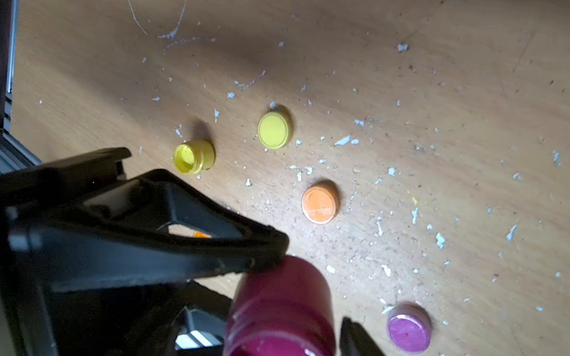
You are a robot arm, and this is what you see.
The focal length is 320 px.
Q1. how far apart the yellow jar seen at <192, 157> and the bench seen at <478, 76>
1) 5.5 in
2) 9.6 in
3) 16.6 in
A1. 2

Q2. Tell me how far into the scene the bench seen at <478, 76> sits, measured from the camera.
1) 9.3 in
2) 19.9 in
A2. 1

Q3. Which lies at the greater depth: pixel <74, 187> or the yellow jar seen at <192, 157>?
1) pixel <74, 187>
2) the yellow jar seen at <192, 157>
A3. 2

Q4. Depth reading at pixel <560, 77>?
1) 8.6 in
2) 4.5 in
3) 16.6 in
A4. 1

